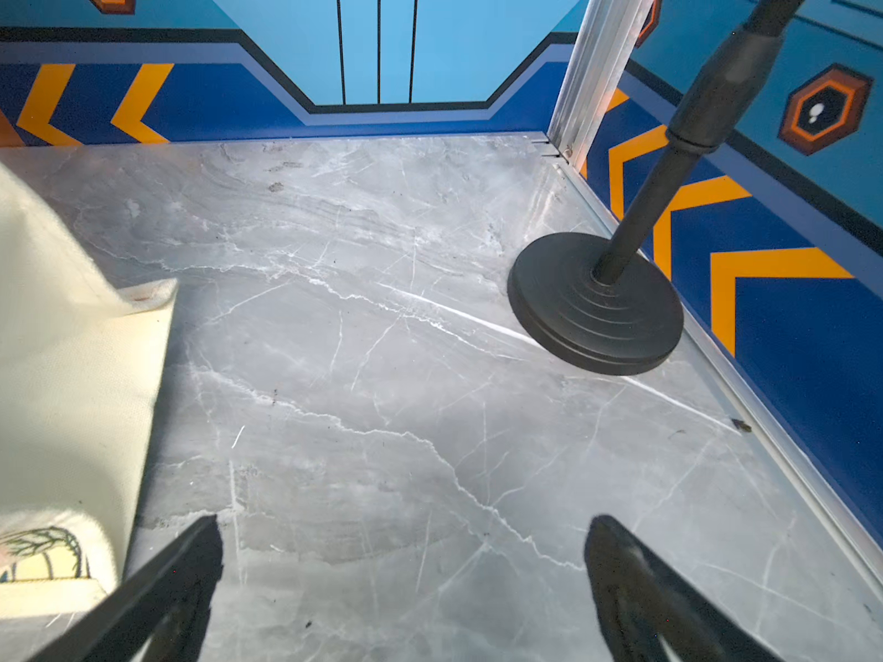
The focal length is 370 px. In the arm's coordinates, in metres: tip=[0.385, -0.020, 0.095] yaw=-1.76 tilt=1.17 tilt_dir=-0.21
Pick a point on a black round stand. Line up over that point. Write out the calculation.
Black round stand: pixel (610, 328)
Where the gripper would land: (397, 590)
Error right in the image ≈ 0.129 m
Error up in the image ≈ 0.126 m
Image right, in the arm's axes = (cos(yaw), sin(yaw)) = (cos(-1.76), sin(-1.76)) = (-0.188, -0.982)
Image up, in the arm's axes = (-sin(yaw), cos(yaw)) = (0.982, -0.188)
Move = error right * image right + error up * image up = 0.129 * (-0.188, -0.982) + 0.126 * (0.982, -0.188) = (0.099, -0.150) m
Goal = tip + move = (0.385, -0.020) + (0.099, -0.150) = (0.484, -0.170) m
Length of the move = sqrt(0.099^2 + (-0.150)^2) = 0.180 m
Lined up before the move (within 0.02 m)? 0.180 >= 0.02, so no
